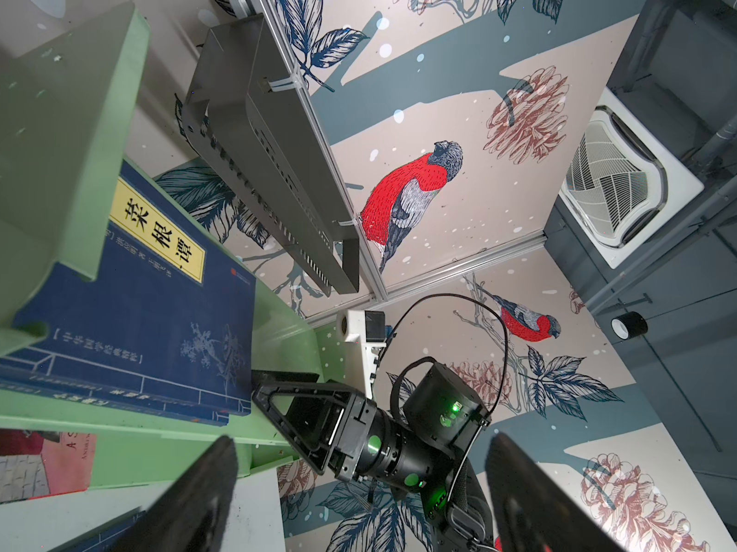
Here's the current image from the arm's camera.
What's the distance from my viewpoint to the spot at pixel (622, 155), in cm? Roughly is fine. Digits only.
199

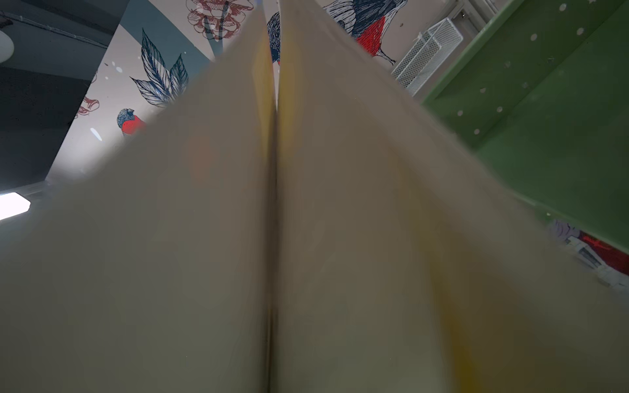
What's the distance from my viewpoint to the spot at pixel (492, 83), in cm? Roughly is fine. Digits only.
24

